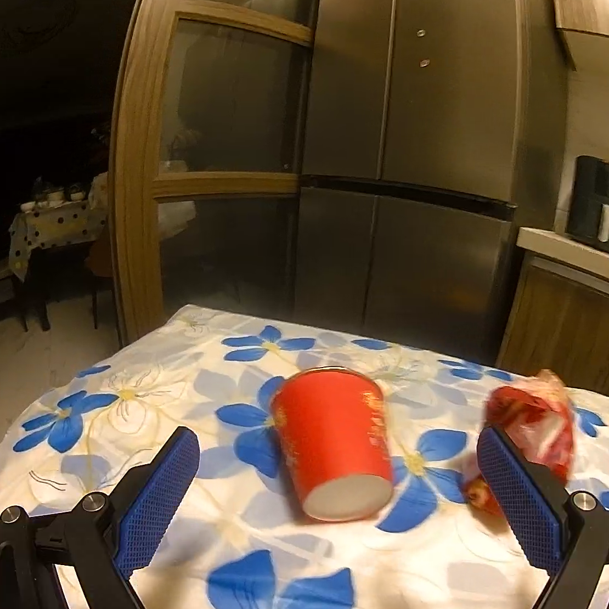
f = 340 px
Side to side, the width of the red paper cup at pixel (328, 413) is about 6.1 centimetres.
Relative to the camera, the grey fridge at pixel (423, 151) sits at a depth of 72.0 centimetres.
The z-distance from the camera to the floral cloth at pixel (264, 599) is 12.7 centimetres.
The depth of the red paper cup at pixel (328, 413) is 19.1 centimetres.
